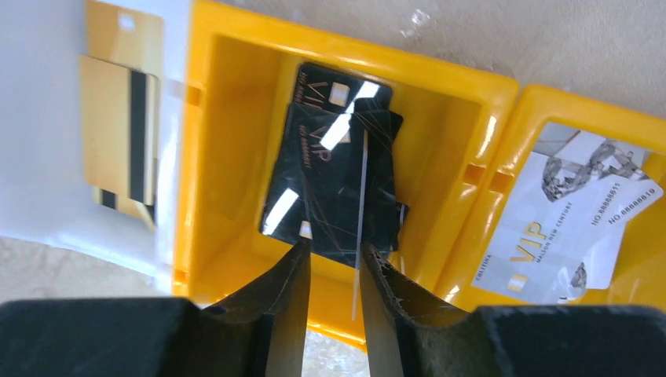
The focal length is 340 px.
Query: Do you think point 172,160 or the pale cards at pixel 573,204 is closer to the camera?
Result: Point 172,160.
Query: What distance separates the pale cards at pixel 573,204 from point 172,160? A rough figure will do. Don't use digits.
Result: Twenty centimetres.
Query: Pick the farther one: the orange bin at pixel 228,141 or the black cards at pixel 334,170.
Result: The black cards.
